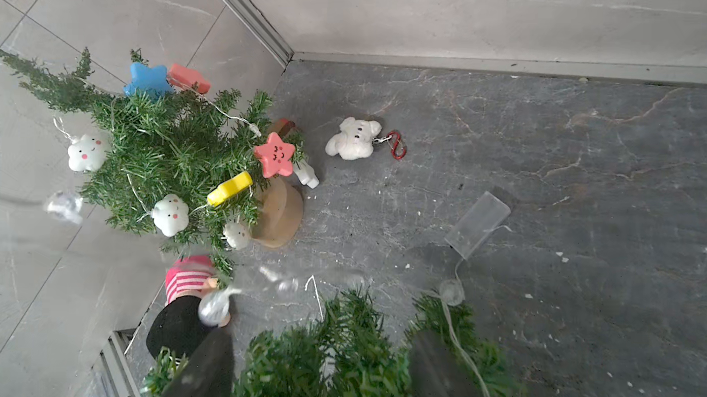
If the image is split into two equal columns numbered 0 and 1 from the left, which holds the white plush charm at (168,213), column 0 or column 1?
column 0
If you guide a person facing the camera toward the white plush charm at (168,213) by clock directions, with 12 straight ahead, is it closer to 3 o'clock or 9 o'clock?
3 o'clock
